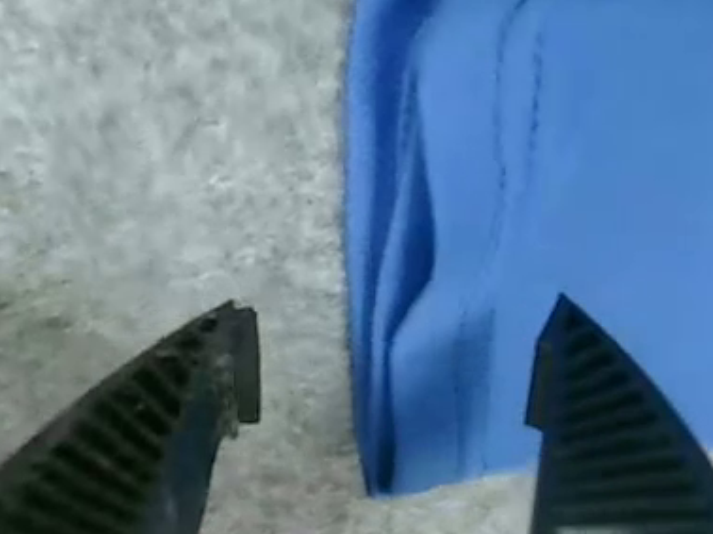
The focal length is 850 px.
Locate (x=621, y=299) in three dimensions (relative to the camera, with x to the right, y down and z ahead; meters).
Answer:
(0.044, 0.005, 0.150)

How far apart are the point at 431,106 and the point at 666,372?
7.3 centimetres

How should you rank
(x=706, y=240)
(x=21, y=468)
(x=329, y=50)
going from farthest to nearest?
(x=706, y=240) → (x=329, y=50) → (x=21, y=468)

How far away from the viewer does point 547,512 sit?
0.302ft

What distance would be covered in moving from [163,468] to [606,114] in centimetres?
8.1

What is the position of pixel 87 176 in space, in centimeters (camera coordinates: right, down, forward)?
(-3.7, -1.3, 11.6)

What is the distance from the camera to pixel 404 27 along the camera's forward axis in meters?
0.115

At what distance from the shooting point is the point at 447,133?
0.411 ft

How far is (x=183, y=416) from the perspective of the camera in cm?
10.8

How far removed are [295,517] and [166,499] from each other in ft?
0.229

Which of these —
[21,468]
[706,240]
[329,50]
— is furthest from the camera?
[706,240]

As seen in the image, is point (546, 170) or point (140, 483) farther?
point (546, 170)

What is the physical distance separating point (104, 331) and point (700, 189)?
96 millimetres

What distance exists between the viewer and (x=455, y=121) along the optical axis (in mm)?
124

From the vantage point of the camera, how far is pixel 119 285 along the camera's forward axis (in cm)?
12.6

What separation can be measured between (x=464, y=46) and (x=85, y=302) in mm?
67

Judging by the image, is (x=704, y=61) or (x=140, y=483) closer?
(x=140, y=483)

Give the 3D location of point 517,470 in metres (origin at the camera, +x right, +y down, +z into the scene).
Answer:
(0.030, 0.038, 0.167)

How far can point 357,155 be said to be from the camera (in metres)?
0.124

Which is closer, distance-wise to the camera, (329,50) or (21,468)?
(21,468)

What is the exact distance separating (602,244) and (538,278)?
1.1 cm

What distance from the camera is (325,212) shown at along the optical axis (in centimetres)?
12.8

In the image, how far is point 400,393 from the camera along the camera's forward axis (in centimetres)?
14.6
